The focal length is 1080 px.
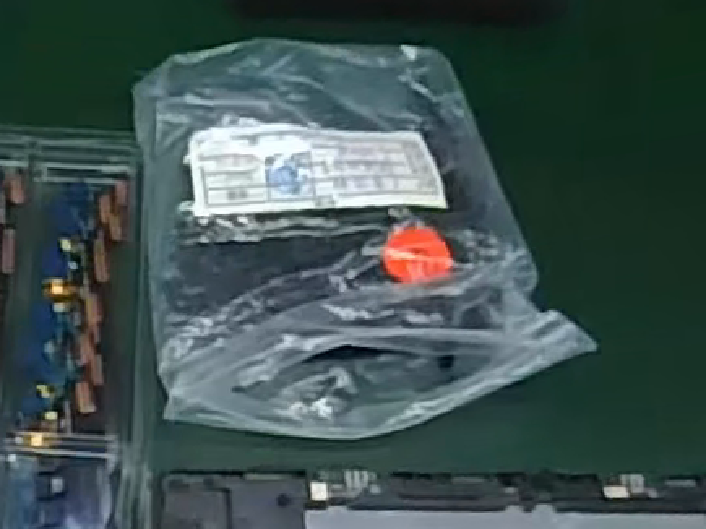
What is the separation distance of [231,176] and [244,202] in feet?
0.038

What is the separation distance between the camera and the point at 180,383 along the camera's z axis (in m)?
0.366

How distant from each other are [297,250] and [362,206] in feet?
0.097

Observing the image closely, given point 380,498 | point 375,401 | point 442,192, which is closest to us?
point 380,498

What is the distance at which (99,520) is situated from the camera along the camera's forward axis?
13.29 inches

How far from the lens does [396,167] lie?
42.9cm

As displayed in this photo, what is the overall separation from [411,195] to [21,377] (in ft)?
0.534

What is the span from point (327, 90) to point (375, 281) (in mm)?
88

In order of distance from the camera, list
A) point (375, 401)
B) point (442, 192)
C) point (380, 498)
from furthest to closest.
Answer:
point (442, 192) > point (375, 401) > point (380, 498)

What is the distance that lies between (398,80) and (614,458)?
0.882 ft

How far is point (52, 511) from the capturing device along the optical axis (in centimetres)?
33.6

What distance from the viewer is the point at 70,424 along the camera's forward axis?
14.02 inches

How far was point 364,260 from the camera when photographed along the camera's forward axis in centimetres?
41.5

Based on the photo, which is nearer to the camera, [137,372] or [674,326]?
[137,372]

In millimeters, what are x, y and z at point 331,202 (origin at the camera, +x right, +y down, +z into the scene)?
(-9, -24, 415)

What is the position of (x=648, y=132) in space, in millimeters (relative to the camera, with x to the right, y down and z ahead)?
(148, -67, 591)

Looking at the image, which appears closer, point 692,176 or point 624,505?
point 624,505

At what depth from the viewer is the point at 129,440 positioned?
352mm

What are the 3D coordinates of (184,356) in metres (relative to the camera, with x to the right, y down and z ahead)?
(-0.059, 0.032, 0.374)

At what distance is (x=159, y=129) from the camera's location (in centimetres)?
43.1

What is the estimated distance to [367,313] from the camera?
38.0cm

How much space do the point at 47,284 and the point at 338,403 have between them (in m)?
0.115
